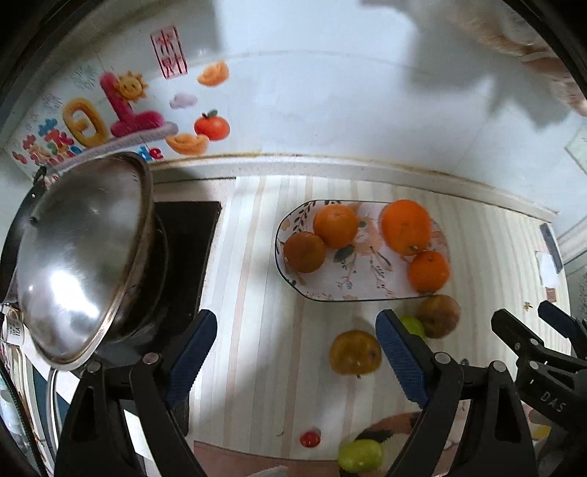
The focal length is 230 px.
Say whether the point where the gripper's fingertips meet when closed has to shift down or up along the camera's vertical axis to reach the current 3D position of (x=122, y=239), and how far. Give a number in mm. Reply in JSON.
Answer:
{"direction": "up", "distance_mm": 46}

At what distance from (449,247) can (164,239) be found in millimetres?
479

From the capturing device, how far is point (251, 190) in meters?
0.392

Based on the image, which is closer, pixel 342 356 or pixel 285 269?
pixel 342 356

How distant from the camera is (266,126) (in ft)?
1.026

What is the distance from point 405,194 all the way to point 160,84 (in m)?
0.466

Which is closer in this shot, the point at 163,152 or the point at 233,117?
the point at 233,117

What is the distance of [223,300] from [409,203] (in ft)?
1.008

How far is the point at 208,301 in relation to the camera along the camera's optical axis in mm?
318

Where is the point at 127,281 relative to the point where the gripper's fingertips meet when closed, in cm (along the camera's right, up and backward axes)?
(-16.3, 0.4, -4.1)

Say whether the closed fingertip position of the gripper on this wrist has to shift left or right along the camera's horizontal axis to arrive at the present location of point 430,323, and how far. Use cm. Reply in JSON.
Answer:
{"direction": "right", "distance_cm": 18.3}

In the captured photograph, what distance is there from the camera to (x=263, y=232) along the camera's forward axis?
360mm

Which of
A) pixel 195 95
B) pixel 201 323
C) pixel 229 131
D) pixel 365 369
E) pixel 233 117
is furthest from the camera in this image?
pixel 229 131

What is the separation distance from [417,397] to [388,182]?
40.2 centimetres

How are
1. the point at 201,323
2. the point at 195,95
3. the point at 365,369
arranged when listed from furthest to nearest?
the point at 195,95, the point at 365,369, the point at 201,323

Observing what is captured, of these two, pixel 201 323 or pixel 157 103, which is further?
pixel 157 103

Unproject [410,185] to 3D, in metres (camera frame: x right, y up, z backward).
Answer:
(0.226, 0.126, -0.391)

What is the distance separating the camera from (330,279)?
12.59 inches

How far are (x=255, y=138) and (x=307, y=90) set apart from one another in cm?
12.5

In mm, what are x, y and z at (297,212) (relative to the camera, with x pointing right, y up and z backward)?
(3, 57, -344)

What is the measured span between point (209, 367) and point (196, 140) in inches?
14.61

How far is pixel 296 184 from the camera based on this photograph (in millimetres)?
396

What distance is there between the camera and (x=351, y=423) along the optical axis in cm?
24.2

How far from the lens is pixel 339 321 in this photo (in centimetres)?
30.3

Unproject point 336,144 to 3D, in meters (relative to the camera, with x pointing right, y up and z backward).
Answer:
(0.067, 0.174, -0.340)

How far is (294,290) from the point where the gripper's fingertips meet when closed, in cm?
19.3

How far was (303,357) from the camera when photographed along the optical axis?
28.5cm
